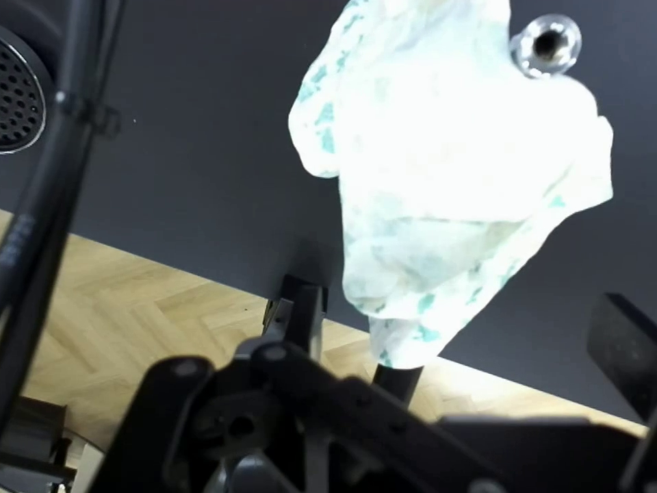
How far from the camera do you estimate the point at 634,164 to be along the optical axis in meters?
0.395

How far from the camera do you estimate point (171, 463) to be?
0.083 meters

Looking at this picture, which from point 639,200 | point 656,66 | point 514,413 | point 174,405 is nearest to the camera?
point 174,405

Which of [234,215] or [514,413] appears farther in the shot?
[514,413]

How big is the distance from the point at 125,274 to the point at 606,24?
133.9 centimetres

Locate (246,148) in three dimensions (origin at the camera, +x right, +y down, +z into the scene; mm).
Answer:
(-65, -79, 409)

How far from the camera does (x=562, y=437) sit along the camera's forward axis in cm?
8.9

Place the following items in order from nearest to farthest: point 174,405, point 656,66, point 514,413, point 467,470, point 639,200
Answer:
point 467,470, point 174,405, point 656,66, point 639,200, point 514,413

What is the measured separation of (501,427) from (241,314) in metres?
1.433

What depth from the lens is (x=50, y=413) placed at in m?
1.727

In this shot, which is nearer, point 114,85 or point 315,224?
point 114,85

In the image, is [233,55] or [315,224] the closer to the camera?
[233,55]

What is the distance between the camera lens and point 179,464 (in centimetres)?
8.4

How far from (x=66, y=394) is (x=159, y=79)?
1.651 metres

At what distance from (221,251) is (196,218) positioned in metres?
0.039

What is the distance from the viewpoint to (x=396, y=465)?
7.5 centimetres

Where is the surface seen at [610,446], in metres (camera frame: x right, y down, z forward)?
(0.050, 0.036, 0.086)

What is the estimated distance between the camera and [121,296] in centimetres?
147.5

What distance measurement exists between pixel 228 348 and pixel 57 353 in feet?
1.738

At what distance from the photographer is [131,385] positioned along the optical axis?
1.690 m

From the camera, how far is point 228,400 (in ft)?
0.365

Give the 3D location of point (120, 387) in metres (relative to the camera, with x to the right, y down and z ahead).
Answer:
(-0.680, 0.464, 1.701)

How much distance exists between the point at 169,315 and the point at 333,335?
486mm
